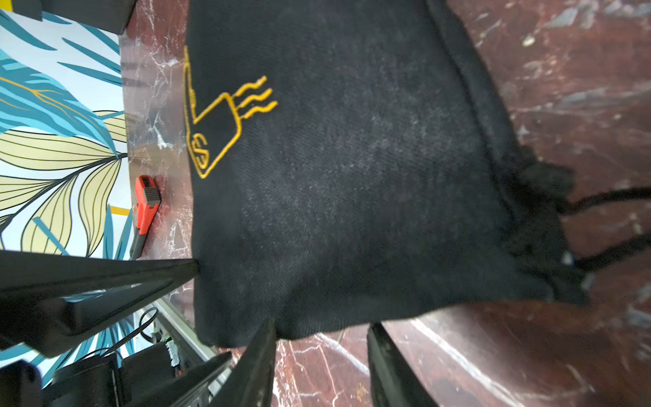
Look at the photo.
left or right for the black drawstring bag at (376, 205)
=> Going by the photo, right.
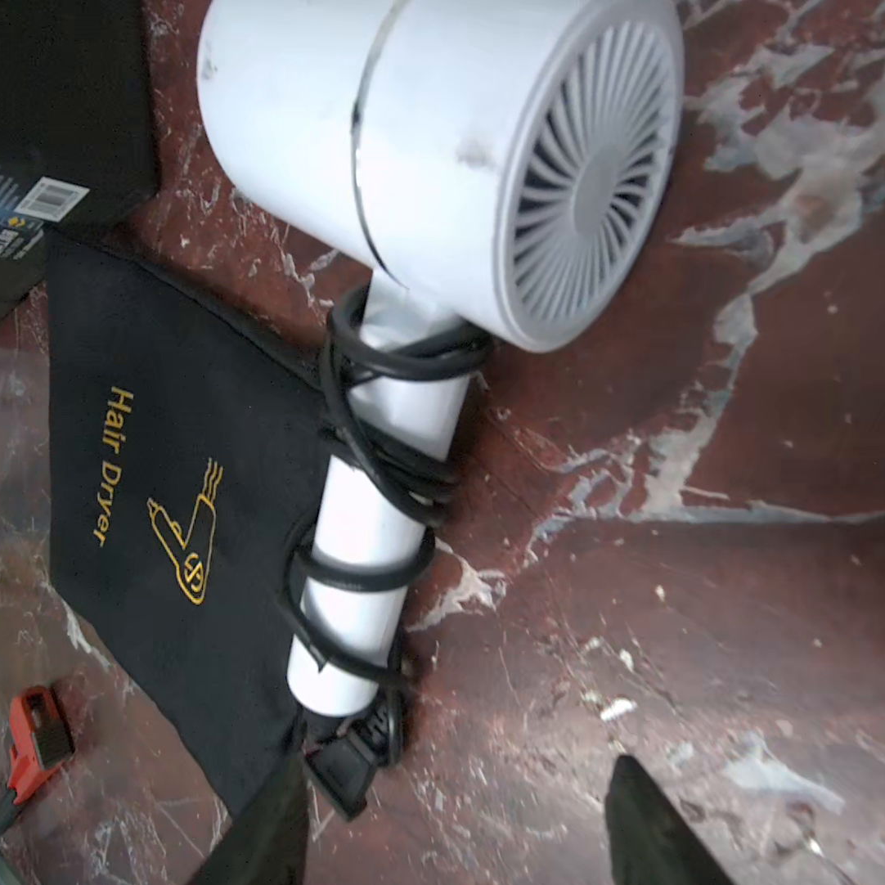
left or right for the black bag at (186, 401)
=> Going by the photo, left.
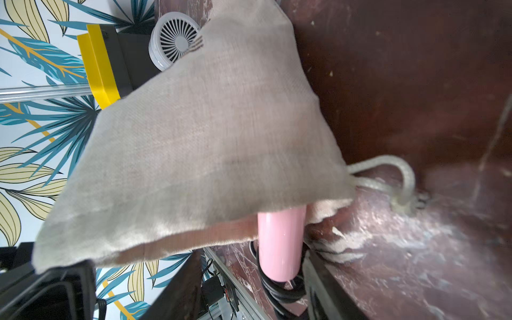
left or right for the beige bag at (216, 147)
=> Going by the photo, left.
